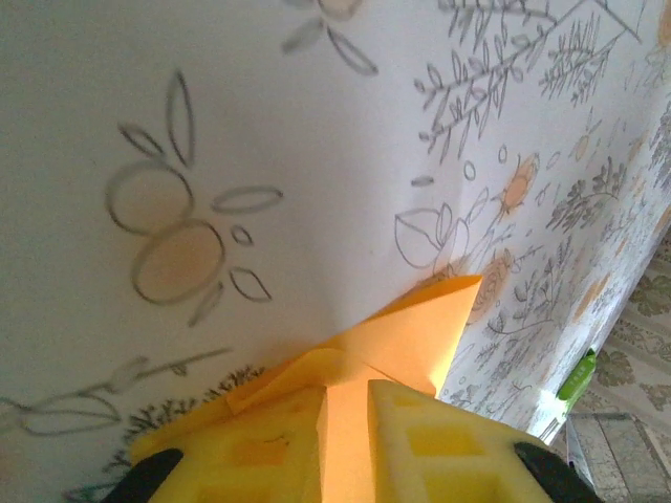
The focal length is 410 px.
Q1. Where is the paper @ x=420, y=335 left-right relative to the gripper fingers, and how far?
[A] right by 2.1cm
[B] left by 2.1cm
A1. [A] right by 2.1cm

